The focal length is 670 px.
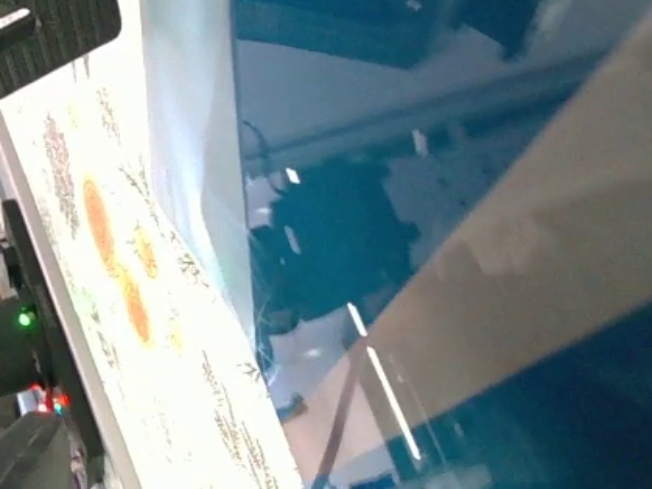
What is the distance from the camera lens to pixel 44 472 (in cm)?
7.8

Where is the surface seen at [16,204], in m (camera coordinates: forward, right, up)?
(0.438, -0.216, 0.027)

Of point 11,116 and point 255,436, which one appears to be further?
point 11,116

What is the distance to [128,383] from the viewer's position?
0.271m

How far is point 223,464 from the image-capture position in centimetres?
18.4

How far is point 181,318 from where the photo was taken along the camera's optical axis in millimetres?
183

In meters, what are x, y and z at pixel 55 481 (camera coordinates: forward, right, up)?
(0.084, -0.035, -0.031)

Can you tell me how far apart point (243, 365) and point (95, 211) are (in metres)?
0.121

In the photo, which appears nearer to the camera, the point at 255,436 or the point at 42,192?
the point at 255,436

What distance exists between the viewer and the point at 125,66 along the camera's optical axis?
0.166 metres

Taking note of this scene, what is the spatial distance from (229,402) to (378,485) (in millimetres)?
84

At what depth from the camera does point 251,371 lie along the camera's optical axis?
0.148 metres

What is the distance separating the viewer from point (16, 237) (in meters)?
0.422

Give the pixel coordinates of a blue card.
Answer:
[557, 137]

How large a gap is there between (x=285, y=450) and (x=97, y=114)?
12.2cm

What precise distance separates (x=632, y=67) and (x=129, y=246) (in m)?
0.179

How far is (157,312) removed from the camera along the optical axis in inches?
7.98

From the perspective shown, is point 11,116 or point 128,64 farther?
point 11,116
